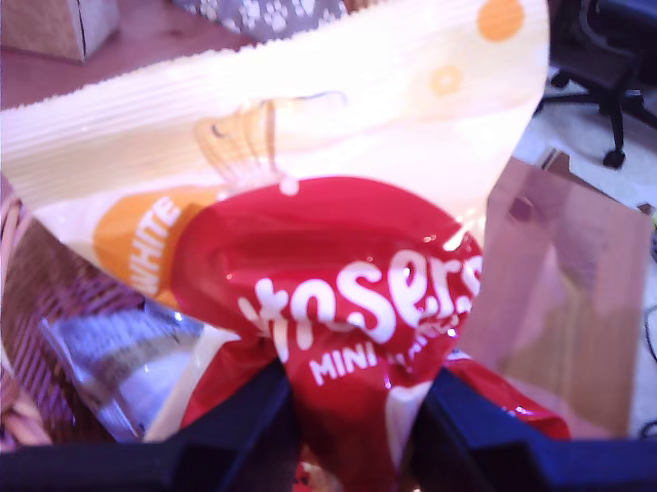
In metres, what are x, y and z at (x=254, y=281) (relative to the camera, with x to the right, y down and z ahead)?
(-0.016, 0.006, 0.093)

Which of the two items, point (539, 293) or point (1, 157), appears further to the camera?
point (539, 293)

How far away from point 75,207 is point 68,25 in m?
0.486

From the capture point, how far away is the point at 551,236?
435 mm

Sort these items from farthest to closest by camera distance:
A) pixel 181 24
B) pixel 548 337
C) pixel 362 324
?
pixel 181 24 > pixel 548 337 > pixel 362 324

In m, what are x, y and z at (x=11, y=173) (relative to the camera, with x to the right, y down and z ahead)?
(-0.067, -0.016, 0.096)

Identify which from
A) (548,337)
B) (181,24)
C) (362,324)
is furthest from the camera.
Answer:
(181,24)

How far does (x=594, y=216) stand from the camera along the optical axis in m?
0.467

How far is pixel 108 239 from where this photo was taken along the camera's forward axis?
96 millimetres

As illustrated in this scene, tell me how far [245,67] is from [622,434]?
33.7cm

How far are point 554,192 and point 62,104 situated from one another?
482mm

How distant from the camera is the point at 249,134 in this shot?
0.308 ft

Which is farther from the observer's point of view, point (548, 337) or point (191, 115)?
point (548, 337)

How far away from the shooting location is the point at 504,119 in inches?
3.69

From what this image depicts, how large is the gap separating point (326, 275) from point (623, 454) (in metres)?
0.055

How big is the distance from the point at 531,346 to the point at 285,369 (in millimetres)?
294

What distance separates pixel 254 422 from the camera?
0.085 m

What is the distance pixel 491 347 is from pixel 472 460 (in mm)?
282

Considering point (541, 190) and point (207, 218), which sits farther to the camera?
point (541, 190)

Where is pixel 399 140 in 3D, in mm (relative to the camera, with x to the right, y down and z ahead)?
(13, -22, 93)

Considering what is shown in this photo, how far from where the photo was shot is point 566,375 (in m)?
0.332

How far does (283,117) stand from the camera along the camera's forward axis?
9.4 centimetres

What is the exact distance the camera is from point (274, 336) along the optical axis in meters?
0.095
